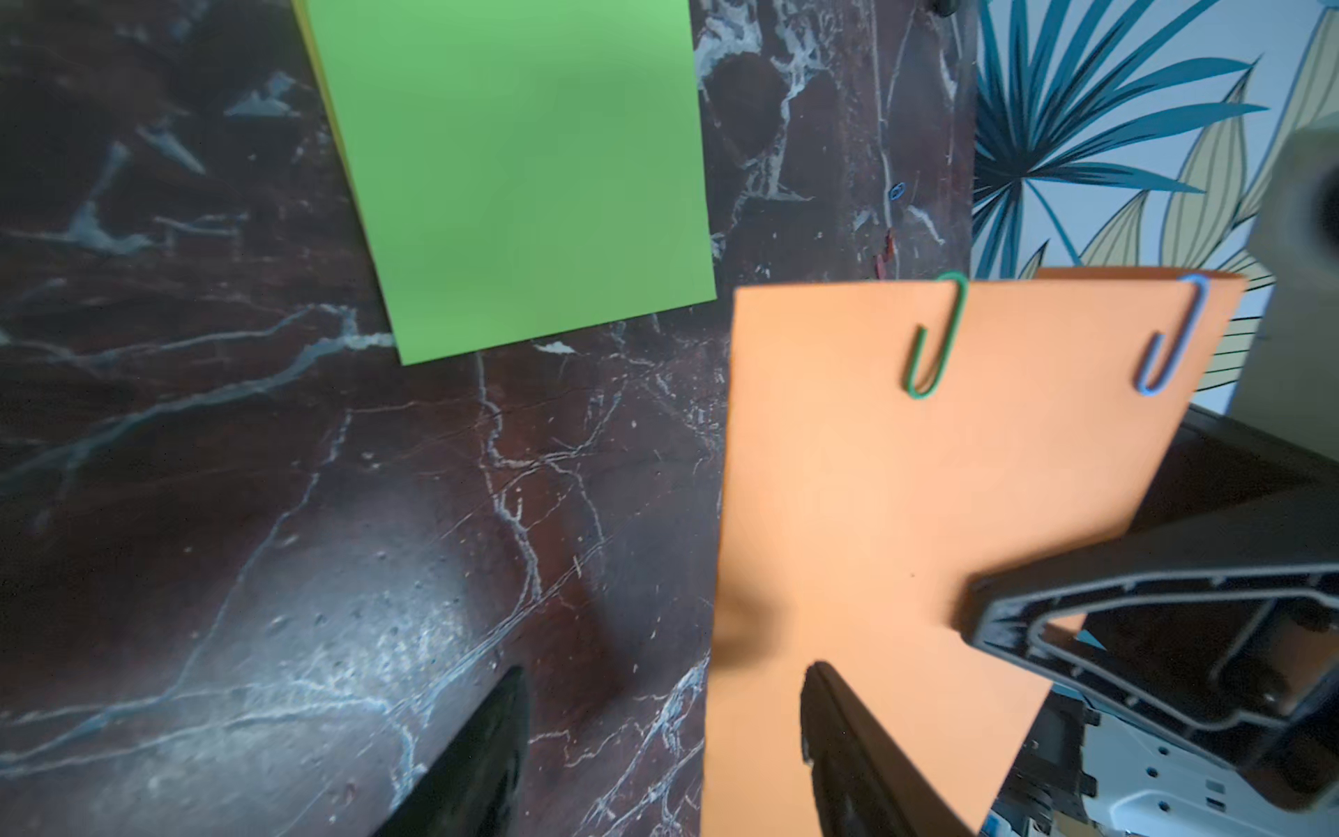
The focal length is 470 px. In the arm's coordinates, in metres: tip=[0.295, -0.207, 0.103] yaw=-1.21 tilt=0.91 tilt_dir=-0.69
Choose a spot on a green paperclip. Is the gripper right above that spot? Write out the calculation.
Green paperclip: at (934, 340)
Spot straight below the gripper: (472, 569)
Error right in the picture ≈ 0.028 m
Error up in the picture ≈ 0.064 m
Picture right, in the arm's axes = (cos(yaw), sin(yaw)) = (cos(-1.21), sin(-1.21)) = (0.353, -0.936)
Picture up, in the arm's axes = (-sin(yaw), cos(yaw)) = (0.936, 0.353)
Move = error right × picture right + error up × picture up = 0.028 × (0.353, -0.936) + 0.064 × (0.936, 0.353) = (0.070, -0.004) m
Goal = tip + move = (0.295, -0.207) + (0.070, -0.004) = (0.365, -0.211) m
Distance to move = √(0.070² + (-0.004)²) = 0.070 m
Lined up (within 0.02 m)? 0.070 ≥ 0.02, so no
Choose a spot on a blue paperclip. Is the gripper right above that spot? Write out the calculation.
Blue paperclip: at (1190, 316)
Spot straight below the gripper: (472, 569)
Error right in the picture ≈ 0.064 m
Error up in the picture ≈ 0.069 m
Picture right, in the arm's axes = (cos(yaw), sin(yaw)) = (cos(-1.21), sin(-1.21)) = (0.353, -0.936)
Picture up, in the arm's axes = (-sin(yaw), cos(yaw)) = (0.936, 0.353)
Move = error right × picture right + error up × picture up = 0.064 × (0.353, -0.936) + 0.069 × (0.936, 0.353) = (0.087, -0.036) m
Goal = tip + move = (0.295, -0.207) + (0.087, -0.036) = (0.382, -0.243) m
Distance to move = √(0.087² + (-0.036)²) = 0.094 m
Lined up (within 0.02 m)? 0.094 ≥ 0.02, so no
